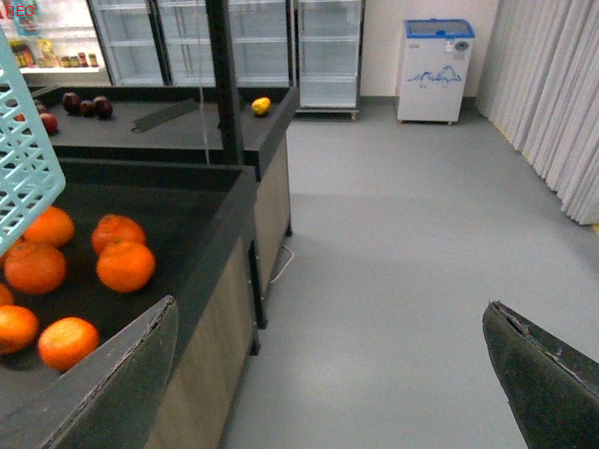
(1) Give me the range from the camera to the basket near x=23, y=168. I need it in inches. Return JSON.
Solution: {"answer_in": 15}
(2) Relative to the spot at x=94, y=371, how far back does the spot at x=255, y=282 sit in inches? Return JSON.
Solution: {"answer_in": 44}
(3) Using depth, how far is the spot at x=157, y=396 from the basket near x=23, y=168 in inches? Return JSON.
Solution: {"answer_in": 15}
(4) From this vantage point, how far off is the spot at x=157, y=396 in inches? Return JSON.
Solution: {"answer_in": 3}
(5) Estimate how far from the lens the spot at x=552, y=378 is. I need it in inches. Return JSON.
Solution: {"answer_in": 3}
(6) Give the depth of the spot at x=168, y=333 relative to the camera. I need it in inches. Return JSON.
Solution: {"answer_in": 4}
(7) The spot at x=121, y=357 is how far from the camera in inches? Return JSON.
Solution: {"answer_in": 3}
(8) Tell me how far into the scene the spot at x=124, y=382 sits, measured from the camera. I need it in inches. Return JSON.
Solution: {"answer_in": 3}
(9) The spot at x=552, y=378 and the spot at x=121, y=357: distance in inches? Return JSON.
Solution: {"answer_in": 3}
